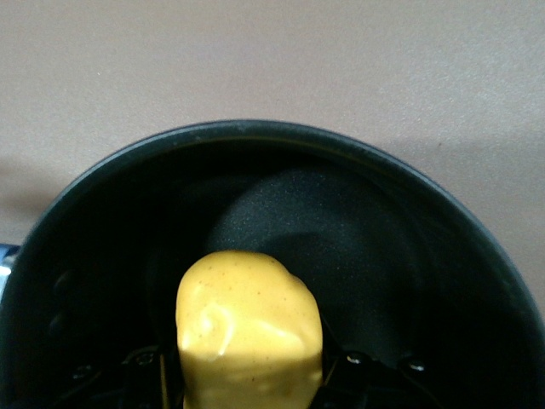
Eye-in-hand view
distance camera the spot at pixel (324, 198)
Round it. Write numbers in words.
Sixteen centimetres.

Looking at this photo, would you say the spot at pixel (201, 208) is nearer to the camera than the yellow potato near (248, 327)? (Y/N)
N.

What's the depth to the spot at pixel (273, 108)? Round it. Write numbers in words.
Sixteen centimetres.

